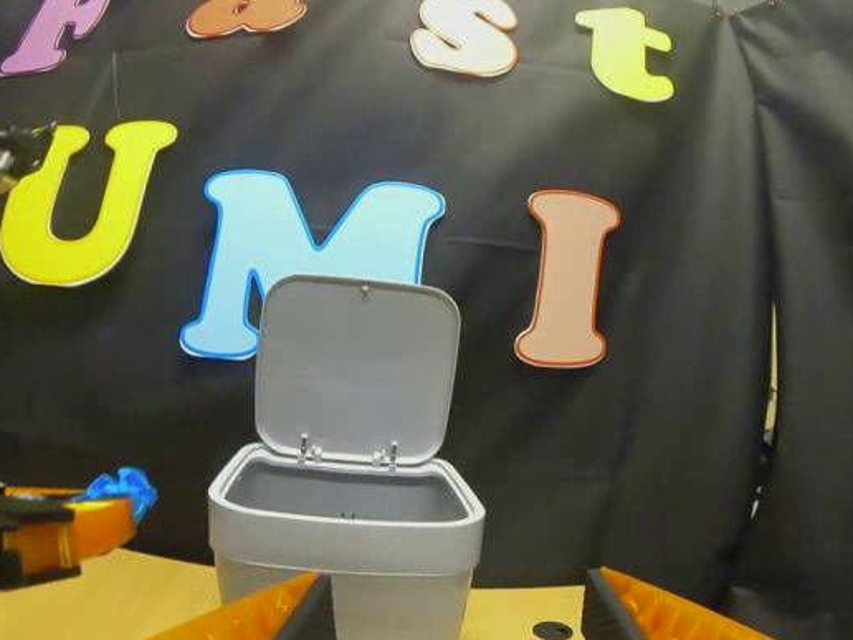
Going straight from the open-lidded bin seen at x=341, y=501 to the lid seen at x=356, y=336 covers 0.195 m.
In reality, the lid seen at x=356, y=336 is 0.192 m wide.
